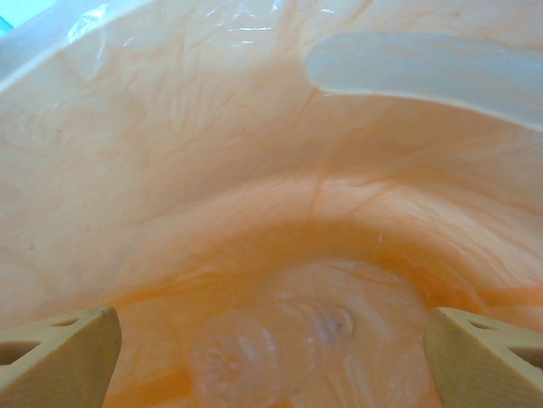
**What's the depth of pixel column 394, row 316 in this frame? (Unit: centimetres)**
Maybe 30.6 centimetres.

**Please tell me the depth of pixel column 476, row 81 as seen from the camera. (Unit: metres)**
Maybe 0.103 metres.

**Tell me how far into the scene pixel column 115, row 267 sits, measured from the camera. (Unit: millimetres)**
165 millimetres from the camera.

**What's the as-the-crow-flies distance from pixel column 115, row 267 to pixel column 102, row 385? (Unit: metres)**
Roughly 0.086 metres.

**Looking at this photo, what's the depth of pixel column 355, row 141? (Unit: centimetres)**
I'd estimate 15.3 centimetres.

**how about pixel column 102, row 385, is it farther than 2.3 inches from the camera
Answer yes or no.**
Yes.

